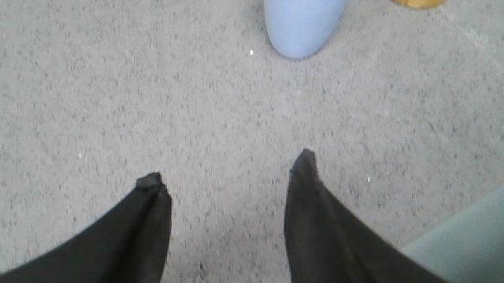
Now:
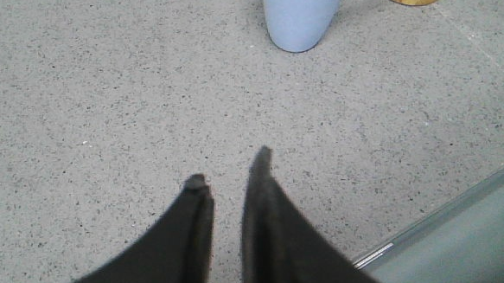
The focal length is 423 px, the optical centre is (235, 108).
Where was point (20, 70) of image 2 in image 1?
[12, 78]
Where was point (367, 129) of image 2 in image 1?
[370, 140]
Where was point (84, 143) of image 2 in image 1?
[79, 156]
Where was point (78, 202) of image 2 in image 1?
[75, 218]
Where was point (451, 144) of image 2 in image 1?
[456, 155]
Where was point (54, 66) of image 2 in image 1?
[46, 74]
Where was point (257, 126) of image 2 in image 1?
[257, 138]
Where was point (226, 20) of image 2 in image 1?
[224, 24]
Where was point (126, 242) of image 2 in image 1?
hidden
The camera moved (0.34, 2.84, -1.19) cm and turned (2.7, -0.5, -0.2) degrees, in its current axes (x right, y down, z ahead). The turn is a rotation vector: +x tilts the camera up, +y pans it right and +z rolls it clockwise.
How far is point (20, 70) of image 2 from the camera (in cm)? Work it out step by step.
Match in image 1: (12, 78)
Lens distortion: small
With the camera's turn undone = (12, 78) rotated by (-2.7, 0.5, 0.2) degrees = (17, 97)
Parallax in y = 97 - 70 = 27 px
Pixels from centre = 97 - 108 = -11 px
Depth = (focal length · move down - pixels from centre · move ahead) / parallax = (423 · 2.84 - (-11) · (-1.19)) / 27 = (1201.32 - 13.09) / 27 = 1188.23 / 27 = 44.0 cm
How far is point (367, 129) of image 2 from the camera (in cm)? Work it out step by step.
Match in image 1: (370, 140)
Lens distortion: small
With the camera's turn undone = (370, 140) rotated by (-2.7, 0.5, 0.2) degrees = (375, 161)
Parallax in y = 161 - 129 = 32 px
Pixels from centre = 161 - 108 = 53 px
Depth = (focal length · move down - pixels from centre · move ahead) / parallax = (423 · 2.84 - 53 · (-1.19)) / 32 = (1201.32 - (-63.07)) / 32 = 1264.39 / 32 = 39.5 cm
